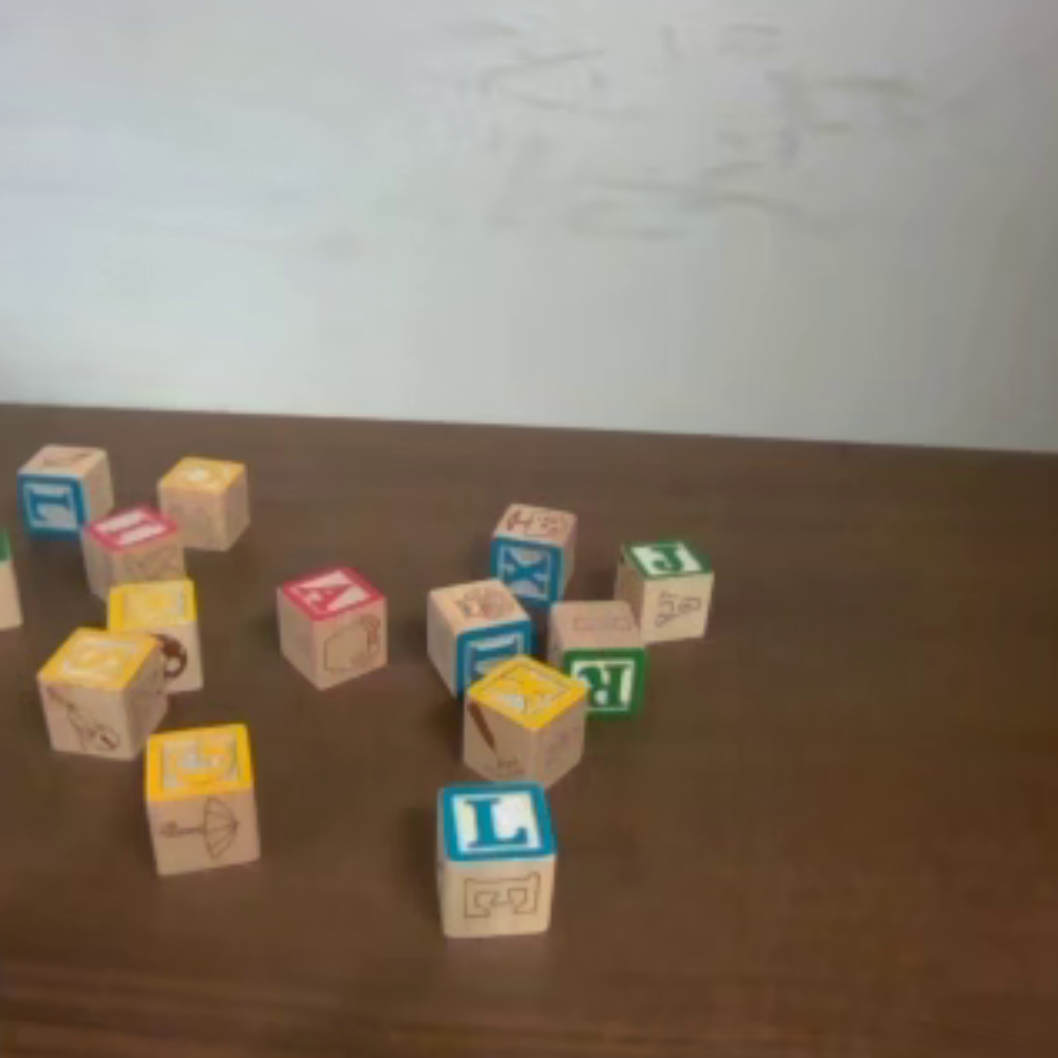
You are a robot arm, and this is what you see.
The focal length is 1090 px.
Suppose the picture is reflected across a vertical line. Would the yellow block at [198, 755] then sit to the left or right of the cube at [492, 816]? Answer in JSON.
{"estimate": "right"}
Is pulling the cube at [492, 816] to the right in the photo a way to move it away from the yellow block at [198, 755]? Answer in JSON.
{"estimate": "yes"}
